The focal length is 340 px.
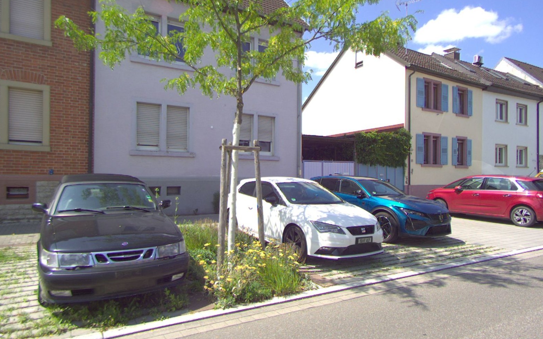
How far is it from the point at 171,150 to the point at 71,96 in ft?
10.8

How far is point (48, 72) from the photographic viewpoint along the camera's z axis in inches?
378

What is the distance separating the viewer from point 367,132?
53.9ft

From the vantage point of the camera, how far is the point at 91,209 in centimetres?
453

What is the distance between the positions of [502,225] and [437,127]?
9.95m

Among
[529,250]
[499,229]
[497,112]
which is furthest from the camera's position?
[497,112]

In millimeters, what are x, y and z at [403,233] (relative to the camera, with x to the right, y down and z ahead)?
(2936, 1364, 7691)

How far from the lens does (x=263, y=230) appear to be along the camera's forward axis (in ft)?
22.5

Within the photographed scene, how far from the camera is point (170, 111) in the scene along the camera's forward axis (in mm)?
11652

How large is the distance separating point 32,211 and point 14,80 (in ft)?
11.4

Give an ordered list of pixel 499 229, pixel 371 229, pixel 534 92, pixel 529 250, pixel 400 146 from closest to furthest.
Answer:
1. pixel 371 229
2. pixel 529 250
3. pixel 499 229
4. pixel 400 146
5. pixel 534 92

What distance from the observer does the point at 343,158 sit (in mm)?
16534

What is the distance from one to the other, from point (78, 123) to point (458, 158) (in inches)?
808

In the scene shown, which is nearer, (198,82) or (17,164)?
(198,82)

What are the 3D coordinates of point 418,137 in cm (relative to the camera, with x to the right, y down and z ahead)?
(792, -169, 1875)

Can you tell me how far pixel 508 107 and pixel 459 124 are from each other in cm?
588

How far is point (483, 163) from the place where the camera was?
22.4 m

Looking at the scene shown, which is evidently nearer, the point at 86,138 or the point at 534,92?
the point at 86,138

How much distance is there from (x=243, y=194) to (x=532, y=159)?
87.4 feet

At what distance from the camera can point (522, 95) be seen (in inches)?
972

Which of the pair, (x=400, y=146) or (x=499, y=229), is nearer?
(x=499, y=229)

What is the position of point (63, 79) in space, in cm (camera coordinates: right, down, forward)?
(-608, -251, 980)

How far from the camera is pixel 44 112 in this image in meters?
9.51
